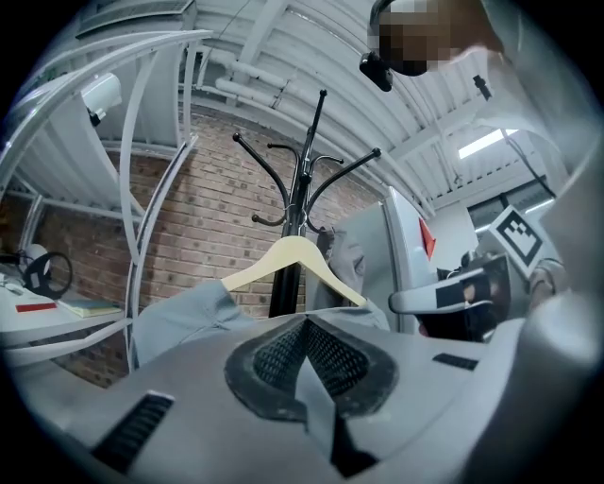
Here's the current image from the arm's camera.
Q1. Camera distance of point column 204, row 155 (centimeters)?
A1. 72.0

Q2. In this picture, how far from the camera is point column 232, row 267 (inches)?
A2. 26.5

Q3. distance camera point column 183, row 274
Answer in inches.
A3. 21.3

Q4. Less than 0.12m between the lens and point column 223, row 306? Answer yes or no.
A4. no

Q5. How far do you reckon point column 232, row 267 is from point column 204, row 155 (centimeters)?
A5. 74.9

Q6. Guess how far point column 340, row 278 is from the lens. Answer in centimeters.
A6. 30.2

